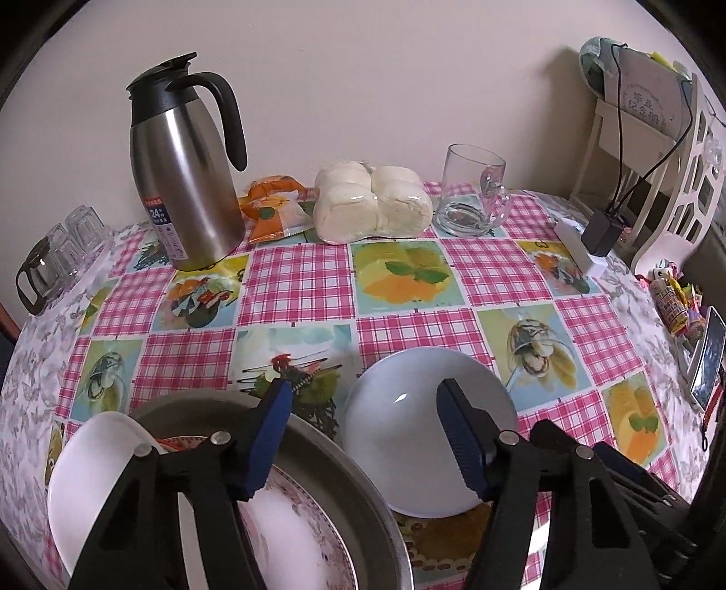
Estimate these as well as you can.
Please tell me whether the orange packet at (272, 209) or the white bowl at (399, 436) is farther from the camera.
orange packet

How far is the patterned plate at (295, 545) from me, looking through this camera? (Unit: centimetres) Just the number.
12.0

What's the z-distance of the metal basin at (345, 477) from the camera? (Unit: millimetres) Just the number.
130

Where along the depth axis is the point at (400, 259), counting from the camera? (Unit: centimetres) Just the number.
32.2

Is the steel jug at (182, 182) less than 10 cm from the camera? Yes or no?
no

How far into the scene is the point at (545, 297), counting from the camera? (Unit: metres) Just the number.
0.289

